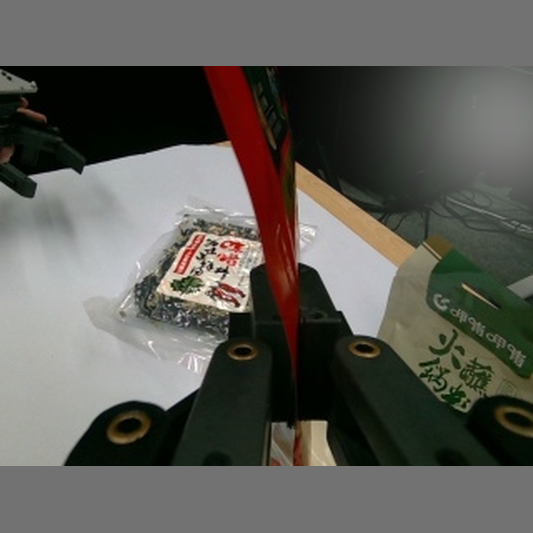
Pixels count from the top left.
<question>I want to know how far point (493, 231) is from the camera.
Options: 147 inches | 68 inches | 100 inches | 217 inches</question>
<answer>68 inches</answer>
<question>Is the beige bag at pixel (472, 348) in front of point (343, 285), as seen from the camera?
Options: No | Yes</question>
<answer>Yes</answer>
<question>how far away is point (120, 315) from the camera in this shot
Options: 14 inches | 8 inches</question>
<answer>14 inches</answer>
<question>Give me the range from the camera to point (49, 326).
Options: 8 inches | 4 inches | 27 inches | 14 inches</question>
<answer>14 inches</answer>
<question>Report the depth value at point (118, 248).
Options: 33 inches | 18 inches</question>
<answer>18 inches</answer>
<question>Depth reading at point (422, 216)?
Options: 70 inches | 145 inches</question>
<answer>70 inches</answer>
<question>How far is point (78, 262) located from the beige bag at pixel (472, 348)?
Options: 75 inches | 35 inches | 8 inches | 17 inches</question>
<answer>17 inches</answer>
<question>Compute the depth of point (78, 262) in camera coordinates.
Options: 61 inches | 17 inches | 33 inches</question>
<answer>17 inches</answer>
